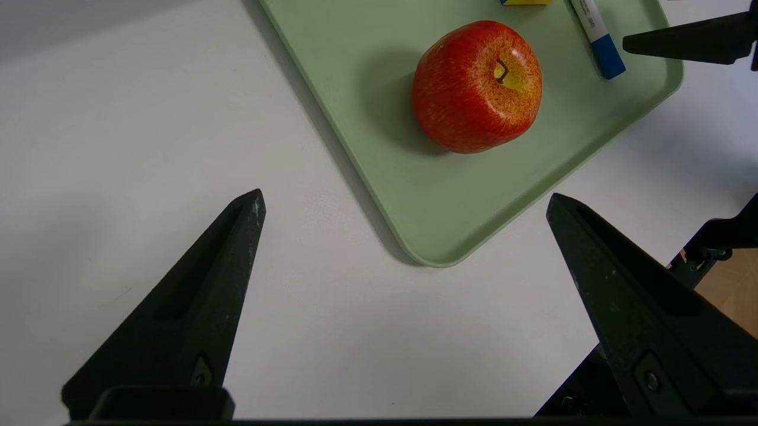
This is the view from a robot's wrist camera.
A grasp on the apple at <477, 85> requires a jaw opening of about 8 centimetres.
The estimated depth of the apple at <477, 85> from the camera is 21 centimetres.
